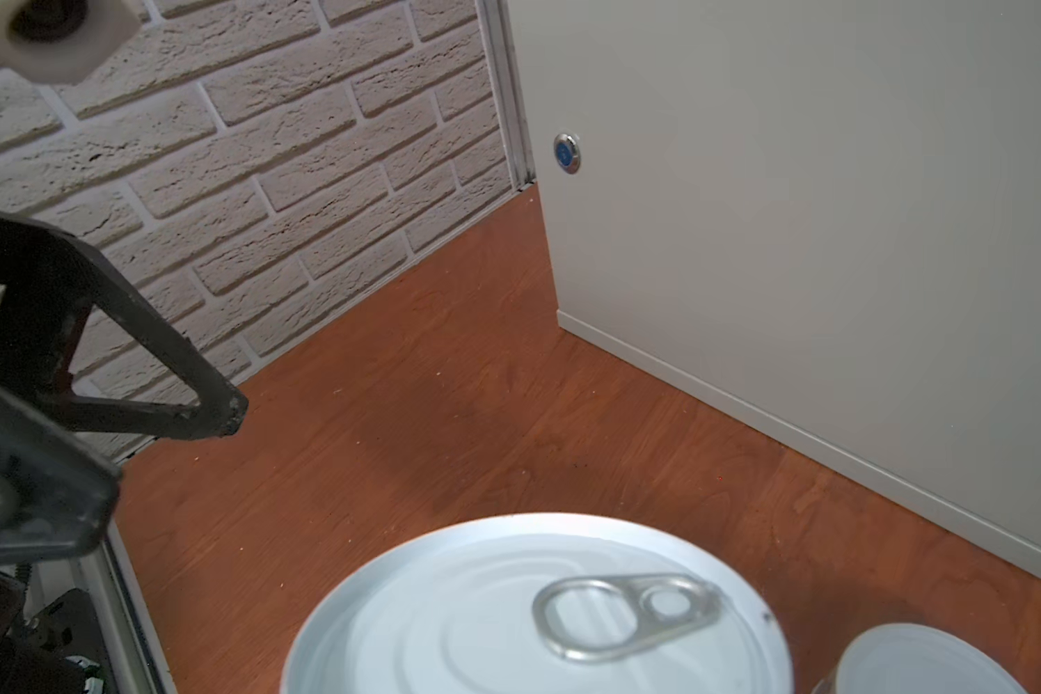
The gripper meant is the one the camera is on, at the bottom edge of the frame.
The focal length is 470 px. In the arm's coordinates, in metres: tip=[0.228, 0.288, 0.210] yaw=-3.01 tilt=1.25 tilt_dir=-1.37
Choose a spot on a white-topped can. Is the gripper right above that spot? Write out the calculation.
White-topped can: pixel (485, 680)
Where the gripper would land: (533, 675)
Error right in the image ≈ -0.002 m
Error up in the image ≈ -0.008 m
Image right, in the arm's axes = (cos(yaw), sin(yaw)) = (cos(-3.01), sin(-3.01)) = (-0.991, -0.131)
Image up, in the arm's axes = (-sin(yaw), cos(yaw)) = (0.131, -0.991)
Move = error right × image right + error up × image up = -0.002 × (-0.991, -0.131) + (-0.008) × (0.131, -0.991) = (0.001, 0.008) m
Target = tip + move = (0.228, 0.288) + (0.001, 0.008) = (0.229, 0.296) m
Distance to move = √(0.001² + 0.008²) = 0.008 m
Lined up (within 0.02 m)? 0.008 < 0.02, so yes
